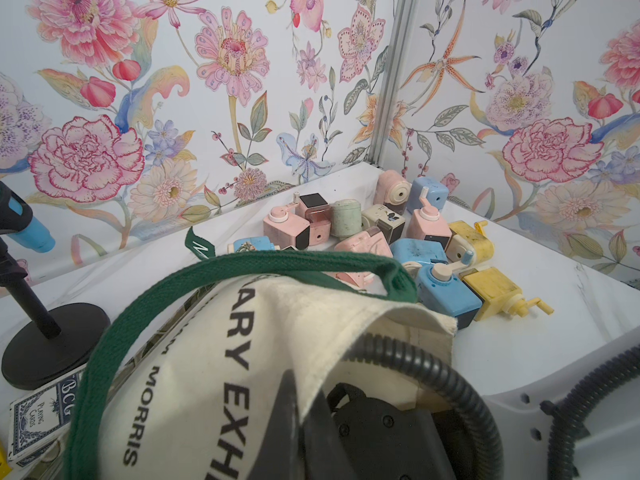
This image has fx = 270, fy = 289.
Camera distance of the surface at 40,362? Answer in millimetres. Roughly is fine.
~302 mm
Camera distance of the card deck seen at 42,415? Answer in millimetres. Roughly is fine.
~264 mm
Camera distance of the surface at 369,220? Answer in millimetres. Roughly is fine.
~545 mm
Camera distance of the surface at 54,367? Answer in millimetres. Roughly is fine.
~301 mm
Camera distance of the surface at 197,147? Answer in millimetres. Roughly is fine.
~511 mm
